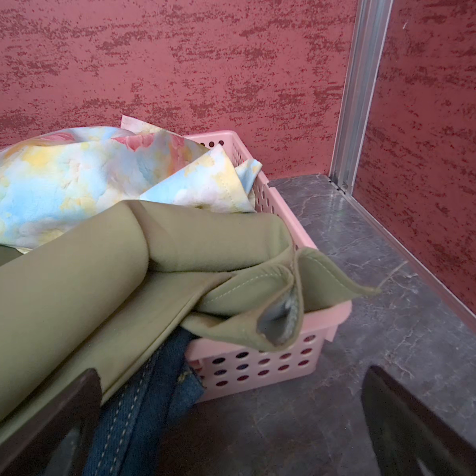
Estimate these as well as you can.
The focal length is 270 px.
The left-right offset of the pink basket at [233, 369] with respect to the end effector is 0.6 cm to the right.
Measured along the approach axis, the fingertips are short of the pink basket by 5.5 cm.
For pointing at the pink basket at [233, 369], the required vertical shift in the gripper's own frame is down.
